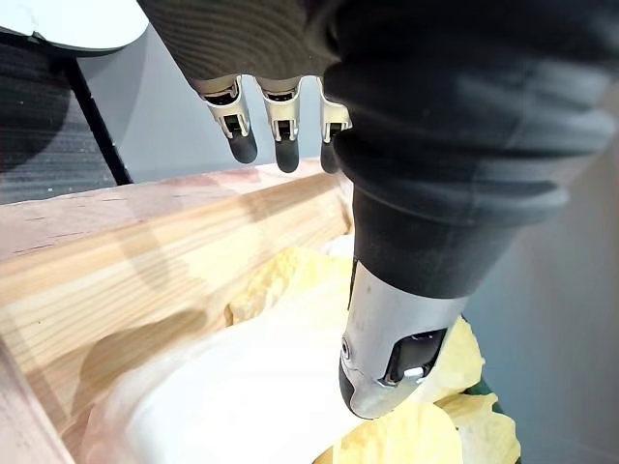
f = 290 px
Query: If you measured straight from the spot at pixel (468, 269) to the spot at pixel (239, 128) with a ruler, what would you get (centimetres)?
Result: 14 cm.
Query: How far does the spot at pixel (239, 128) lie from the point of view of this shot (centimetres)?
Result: 16 cm.
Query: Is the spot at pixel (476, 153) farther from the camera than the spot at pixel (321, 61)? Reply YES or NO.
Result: NO.
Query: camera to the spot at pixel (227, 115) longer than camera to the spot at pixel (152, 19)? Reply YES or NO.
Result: YES.
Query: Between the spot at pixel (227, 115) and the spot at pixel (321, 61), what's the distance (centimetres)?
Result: 9 cm.
